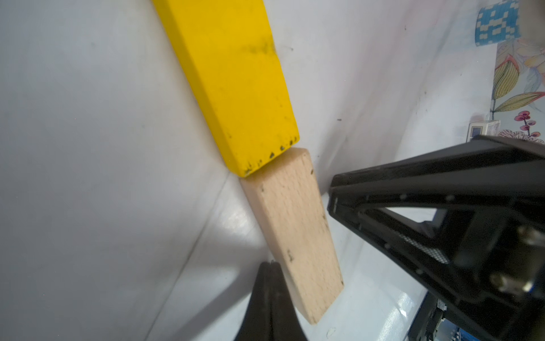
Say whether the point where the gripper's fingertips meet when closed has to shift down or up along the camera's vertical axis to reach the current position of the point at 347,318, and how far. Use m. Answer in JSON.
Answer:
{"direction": "down", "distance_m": 0.066}

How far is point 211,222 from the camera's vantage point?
0.251ft

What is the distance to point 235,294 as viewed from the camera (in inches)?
3.50

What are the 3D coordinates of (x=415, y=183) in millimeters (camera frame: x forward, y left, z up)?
(80, -61, -7)

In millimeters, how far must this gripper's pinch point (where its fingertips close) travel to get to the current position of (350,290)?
94

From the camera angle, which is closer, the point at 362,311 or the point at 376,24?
the point at 376,24

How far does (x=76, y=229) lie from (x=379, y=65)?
16.0 cm

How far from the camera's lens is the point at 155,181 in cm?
6.3

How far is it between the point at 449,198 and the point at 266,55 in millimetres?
84

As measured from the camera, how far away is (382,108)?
132mm

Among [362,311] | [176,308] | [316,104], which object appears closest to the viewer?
[176,308]

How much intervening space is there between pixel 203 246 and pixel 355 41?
0.397ft

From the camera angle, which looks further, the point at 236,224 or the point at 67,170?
the point at 236,224

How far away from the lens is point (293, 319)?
0.063 meters

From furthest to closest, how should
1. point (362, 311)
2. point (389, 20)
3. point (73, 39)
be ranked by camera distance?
1. point (362, 311)
2. point (389, 20)
3. point (73, 39)

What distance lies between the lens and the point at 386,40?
0.121 meters

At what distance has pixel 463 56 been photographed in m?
0.219

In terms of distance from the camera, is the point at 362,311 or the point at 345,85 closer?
the point at 345,85

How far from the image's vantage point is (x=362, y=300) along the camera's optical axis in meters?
0.166

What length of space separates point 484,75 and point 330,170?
354mm

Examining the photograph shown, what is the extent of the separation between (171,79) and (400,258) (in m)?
0.119

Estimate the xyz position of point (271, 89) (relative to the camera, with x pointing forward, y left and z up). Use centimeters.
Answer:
(6.6, 0.0, 2.5)

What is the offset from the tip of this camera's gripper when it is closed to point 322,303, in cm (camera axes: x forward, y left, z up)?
(0.6, -2.7, -1.7)

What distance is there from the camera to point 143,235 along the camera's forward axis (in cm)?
6.4

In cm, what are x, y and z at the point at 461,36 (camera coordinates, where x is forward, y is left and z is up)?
(20.5, -20.6, 13.0)

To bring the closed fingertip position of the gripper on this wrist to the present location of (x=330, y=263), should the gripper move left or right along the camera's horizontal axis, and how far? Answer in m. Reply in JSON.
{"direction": "right", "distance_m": 0.032}

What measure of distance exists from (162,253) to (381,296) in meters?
0.214
